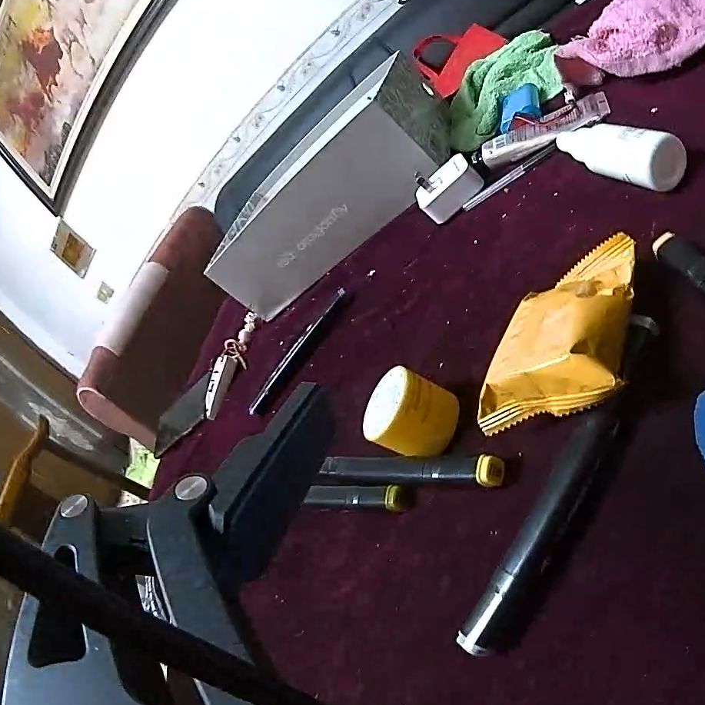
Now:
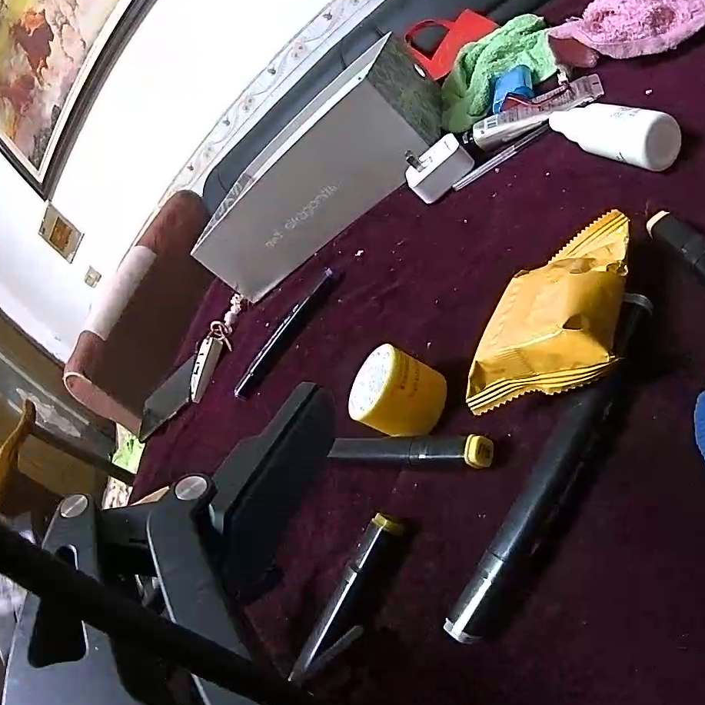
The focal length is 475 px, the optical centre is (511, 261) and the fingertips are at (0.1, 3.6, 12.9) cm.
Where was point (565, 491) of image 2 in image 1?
[574, 509]
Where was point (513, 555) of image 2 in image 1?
[523, 571]
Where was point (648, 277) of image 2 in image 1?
[653, 299]
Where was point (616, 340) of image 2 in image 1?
[622, 363]
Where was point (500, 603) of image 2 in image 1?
[511, 617]
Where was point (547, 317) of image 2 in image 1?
[555, 341]
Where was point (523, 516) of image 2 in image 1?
[534, 533]
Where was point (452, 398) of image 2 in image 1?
[464, 420]
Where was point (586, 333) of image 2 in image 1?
[593, 357]
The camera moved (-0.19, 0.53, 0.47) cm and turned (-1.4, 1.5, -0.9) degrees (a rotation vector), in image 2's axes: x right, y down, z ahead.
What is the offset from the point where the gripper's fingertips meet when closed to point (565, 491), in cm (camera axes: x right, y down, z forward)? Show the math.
Same point in image 1: (574, 509)
Lens distortion: too large to triangulate
Depth ≈ 14.9 cm
Right of the camera ≈ 1.9 cm
Down from the camera ≈ 7.9 cm
Offset = (right, down, depth) − fingertips = (1.9, 7.9, 14.9) − (0.1, 3.6, 12.9) = (1.8, 4.3, 2.0) cm
Is that point where the fingertips would close? no
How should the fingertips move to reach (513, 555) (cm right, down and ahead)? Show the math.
Same point in image 1: (523, 571)
Lens distortion: too large to triangulate
Depth ≈ 13.9 cm
Right of the camera ≈ 0.1 cm
Down from the camera ≈ 10.0 cm
Offset = (right, down, depth) − fingertips = (0.1, 10.0, 13.9) − (0.1, 3.6, 12.9) = (0.0, 6.4, 1.0) cm
Is that point where the fingertips would close? no
